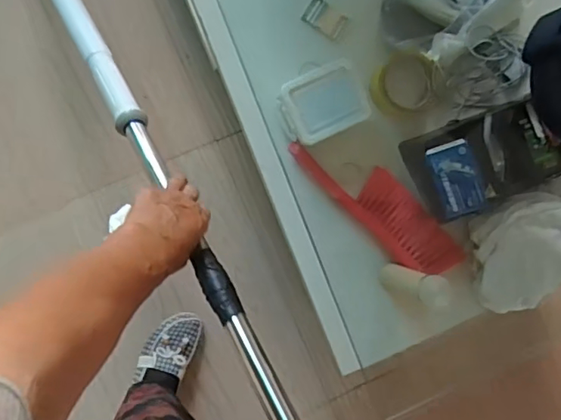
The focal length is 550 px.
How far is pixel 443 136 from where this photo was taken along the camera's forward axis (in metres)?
0.899

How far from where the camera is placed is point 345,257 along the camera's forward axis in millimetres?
865

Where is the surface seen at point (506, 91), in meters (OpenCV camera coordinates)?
(0.386, -0.203, 0.936)

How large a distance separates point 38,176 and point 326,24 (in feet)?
2.038

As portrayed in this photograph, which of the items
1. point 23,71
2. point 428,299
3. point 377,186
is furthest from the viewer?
point 23,71

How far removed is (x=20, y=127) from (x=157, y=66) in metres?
0.289

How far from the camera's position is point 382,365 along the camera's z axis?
3.909ft

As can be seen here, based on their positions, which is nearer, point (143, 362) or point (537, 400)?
point (143, 362)

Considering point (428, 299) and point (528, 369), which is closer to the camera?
point (428, 299)

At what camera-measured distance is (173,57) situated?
1.118m

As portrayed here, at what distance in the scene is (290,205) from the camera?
85.4cm

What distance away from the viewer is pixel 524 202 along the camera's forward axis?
0.877 m

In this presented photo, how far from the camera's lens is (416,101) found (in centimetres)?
88.9

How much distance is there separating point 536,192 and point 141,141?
62.4 cm

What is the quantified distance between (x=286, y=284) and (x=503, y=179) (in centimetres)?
48.5

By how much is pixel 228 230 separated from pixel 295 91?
43.2cm

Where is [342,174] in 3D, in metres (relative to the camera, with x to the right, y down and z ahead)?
(0.098, -0.057, 0.876)

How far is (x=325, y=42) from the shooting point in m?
0.892

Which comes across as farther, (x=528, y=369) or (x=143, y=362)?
(x=528, y=369)

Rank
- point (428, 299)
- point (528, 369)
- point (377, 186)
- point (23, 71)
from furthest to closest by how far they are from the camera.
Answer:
point (528, 369) > point (23, 71) > point (377, 186) > point (428, 299)

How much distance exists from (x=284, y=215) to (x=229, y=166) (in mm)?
298

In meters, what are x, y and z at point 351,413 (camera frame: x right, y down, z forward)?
(0.152, 0.437, 1.177)

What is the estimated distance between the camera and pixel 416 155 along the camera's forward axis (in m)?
0.916
